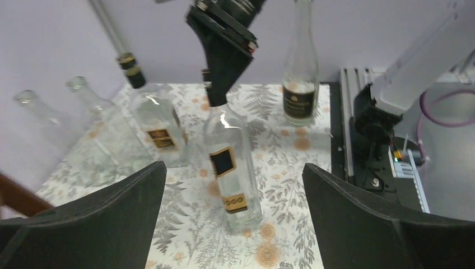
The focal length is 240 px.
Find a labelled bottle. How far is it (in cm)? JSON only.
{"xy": [150, 106], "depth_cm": 45.1}
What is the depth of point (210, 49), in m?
0.31
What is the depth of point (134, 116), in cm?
46.6
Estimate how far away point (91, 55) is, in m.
0.74
